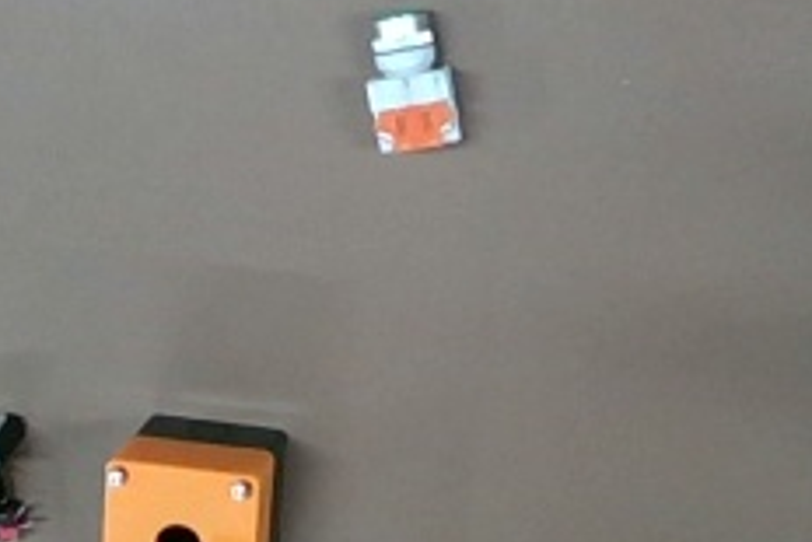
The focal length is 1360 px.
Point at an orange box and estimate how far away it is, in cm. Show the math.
Position in the image: (194, 484)
Endpoints: (105, 514), (279, 531)
Size in the image = sqrt((279 - 105)^2 + (531 - 514)^2) = 175 px
Real size ≈ 8.0 cm
Distance from the camera = focal length * real size / size in the image = 1360 * 8.0 / 175 = 62.2 cm
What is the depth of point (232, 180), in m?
0.654
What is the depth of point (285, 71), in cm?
64.3
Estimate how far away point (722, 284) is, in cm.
64.5
